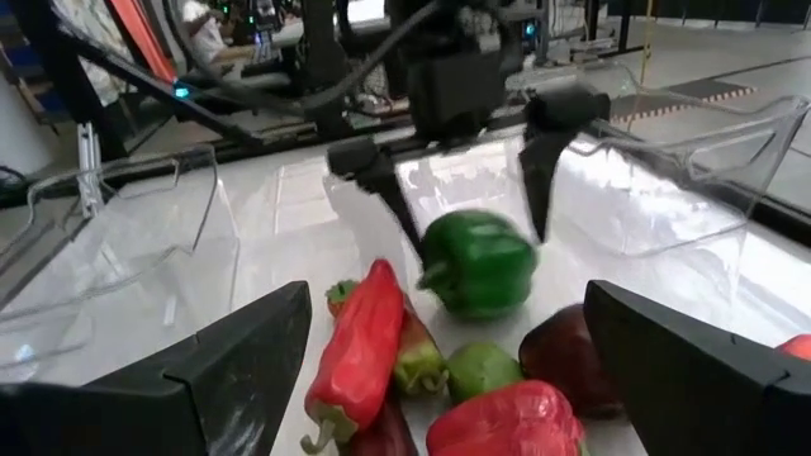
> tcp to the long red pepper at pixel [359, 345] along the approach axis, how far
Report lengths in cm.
9.8 cm
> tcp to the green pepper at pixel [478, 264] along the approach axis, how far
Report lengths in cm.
15.7 cm
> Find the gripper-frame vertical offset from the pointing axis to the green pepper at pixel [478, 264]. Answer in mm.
down 64 mm
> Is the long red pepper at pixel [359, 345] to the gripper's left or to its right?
left
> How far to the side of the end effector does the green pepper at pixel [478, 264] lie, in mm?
right 36 mm
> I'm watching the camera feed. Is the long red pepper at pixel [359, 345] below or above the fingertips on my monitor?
below
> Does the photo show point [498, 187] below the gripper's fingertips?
no
